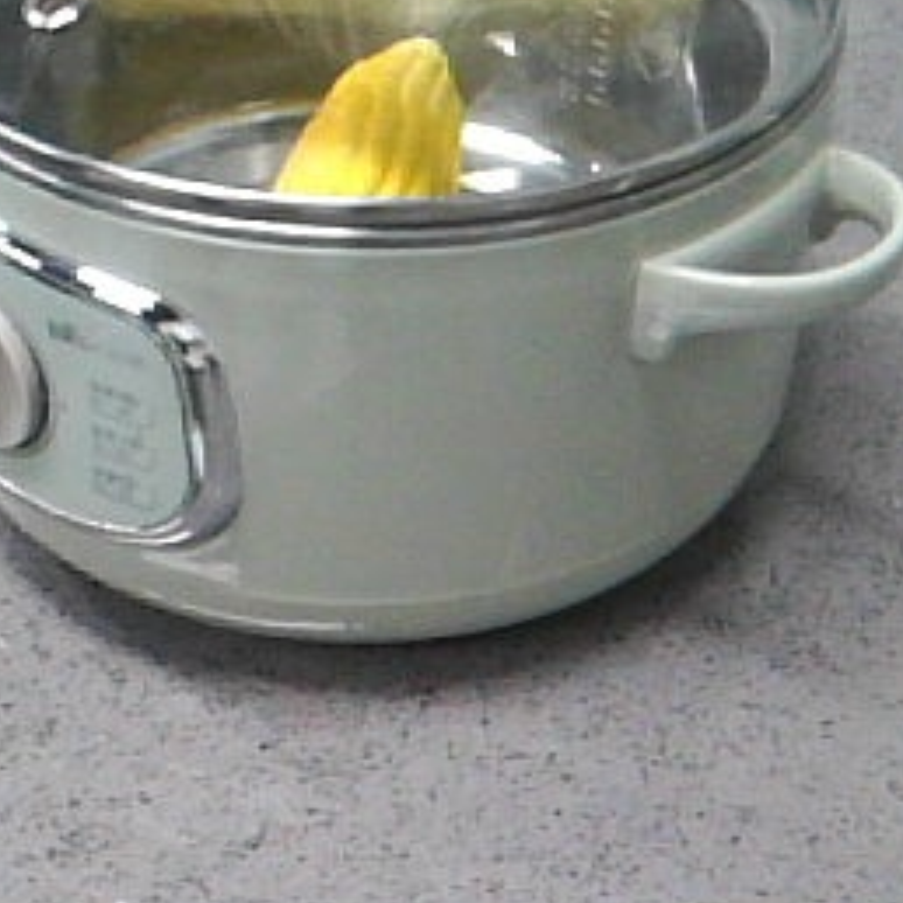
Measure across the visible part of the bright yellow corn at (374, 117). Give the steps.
Real span: about 4.3 cm
Endpoints: (313, 117), (463, 117)
Span in the image = 463 - 313 = 150 px
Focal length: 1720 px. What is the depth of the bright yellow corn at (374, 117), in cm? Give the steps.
Depth = focal length * real span / span in the image = 1720 * 4.3 / 150 = 49.3 cm
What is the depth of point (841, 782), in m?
0.431
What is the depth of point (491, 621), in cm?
43.7
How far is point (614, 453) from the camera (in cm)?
40.7
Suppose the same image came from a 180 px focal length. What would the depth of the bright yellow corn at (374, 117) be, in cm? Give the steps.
Depth = focal length * real span / span in the image = 180 * 4.3 / 150 = 5.2 cm
